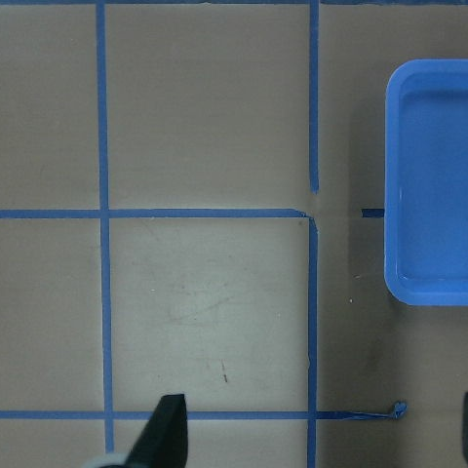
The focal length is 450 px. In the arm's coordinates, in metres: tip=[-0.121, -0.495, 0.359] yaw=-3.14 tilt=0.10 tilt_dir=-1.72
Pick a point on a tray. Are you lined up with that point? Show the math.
Tray: pixel (446, 136)
Where the gripper would land: (301, 280)
Error right in the image ≈ 0.167 m
Error up in the image ≈ 0.162 m
Image right, in the arm's axes = (cos(yaw), sin(yaw)) = (cos(-3.14), sin(-3.14)) = (-1.000, -0.002)
Image up, in the arm's axes = (-sin(yaw), cos(yaw)) = (0.002, -1.000)
Move = error right × image right + error up × image up = 0.167 × (-1.000, -0.002) + 0.162 × (0.002, -1.000) = (-0.167, -0.162) m
Goal = tip + move = (-0.121, -0.495) + (-0.167, -0.162) = (-0.288, -0.657) m
Distance to move = √((-0.167)² + (-0.162)²) = 0.233 m
Lined up (within 0.02 m)? 0.233 ≥ 0.02, so no
